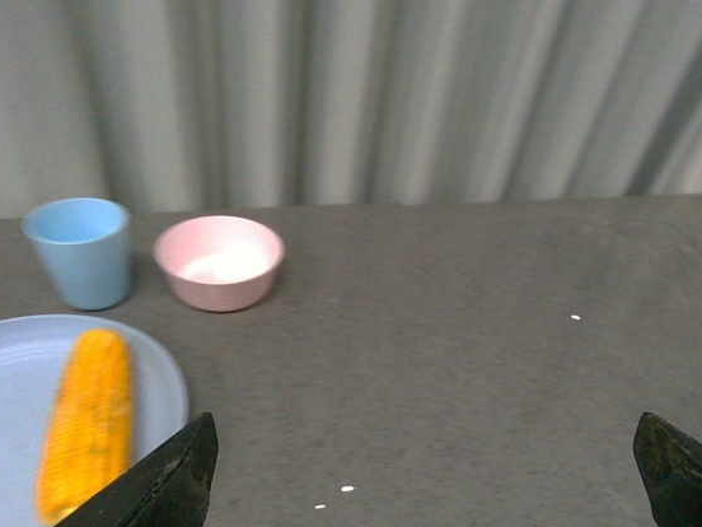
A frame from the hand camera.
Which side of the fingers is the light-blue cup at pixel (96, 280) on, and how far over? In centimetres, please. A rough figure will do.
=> Left: 26 centimetres
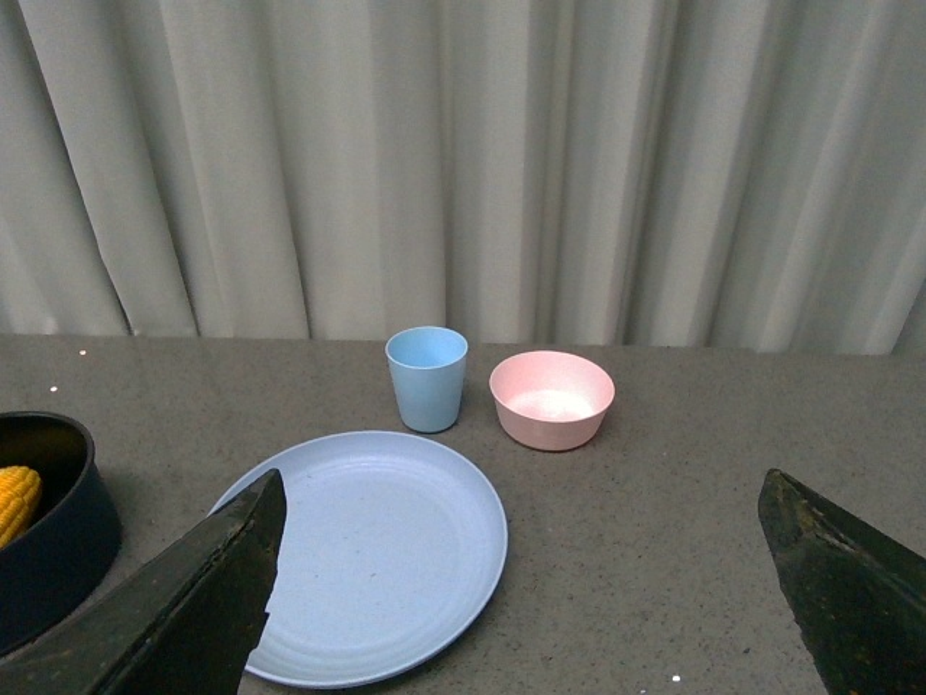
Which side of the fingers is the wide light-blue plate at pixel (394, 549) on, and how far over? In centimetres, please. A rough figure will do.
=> Left: 6 centimetres
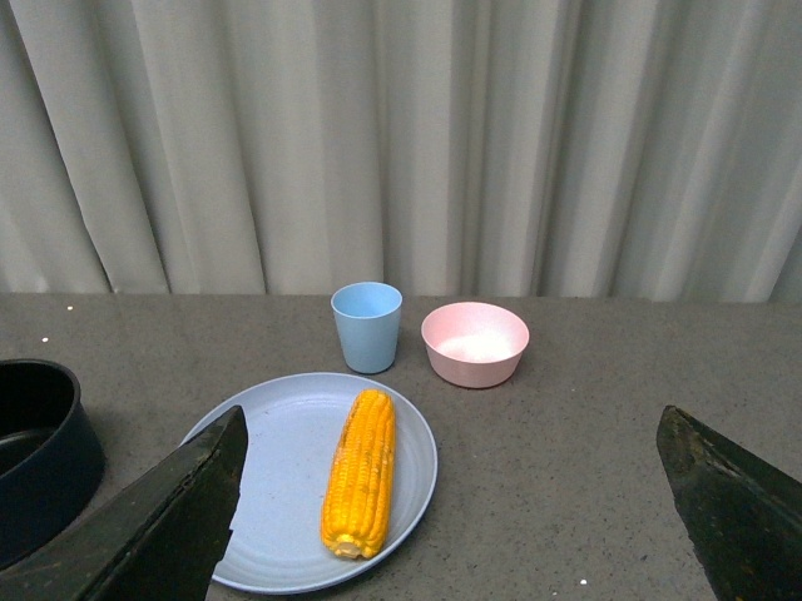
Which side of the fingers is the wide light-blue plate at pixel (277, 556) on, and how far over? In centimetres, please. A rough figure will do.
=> Left: 10 centimetres
